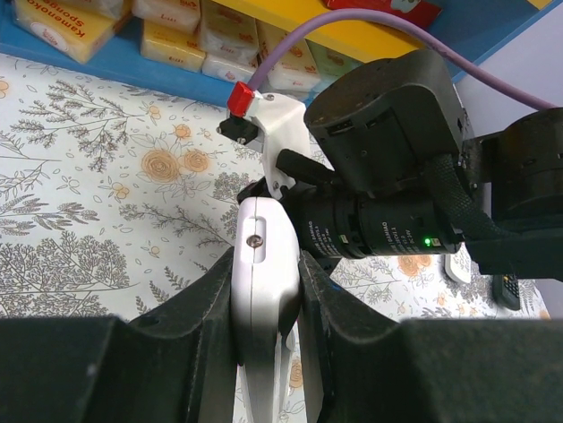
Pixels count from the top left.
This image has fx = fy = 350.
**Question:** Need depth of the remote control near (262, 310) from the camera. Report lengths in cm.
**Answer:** About 9.8 centimetres

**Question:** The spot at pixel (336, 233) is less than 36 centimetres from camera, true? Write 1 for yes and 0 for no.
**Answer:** 1

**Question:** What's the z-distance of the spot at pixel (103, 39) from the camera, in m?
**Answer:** About 0.364 metres

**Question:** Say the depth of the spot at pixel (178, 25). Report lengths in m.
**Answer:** About 0.391 metres

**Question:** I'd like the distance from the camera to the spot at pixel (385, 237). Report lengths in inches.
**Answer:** About 8.5 inches

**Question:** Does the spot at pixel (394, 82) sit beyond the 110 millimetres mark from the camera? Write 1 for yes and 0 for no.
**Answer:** 1

